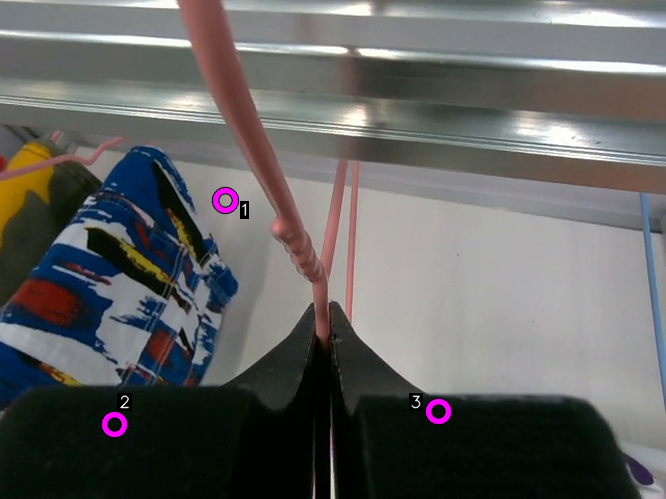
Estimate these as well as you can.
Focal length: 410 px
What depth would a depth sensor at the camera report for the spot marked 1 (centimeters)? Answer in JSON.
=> {"result_cm": 67.8}
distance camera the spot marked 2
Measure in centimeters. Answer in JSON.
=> {"result_cm": 3.2}
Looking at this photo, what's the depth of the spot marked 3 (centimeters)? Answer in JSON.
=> {"result_cm": 3.3}
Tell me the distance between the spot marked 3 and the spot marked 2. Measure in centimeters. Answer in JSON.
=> {"result_cm": 2.6}
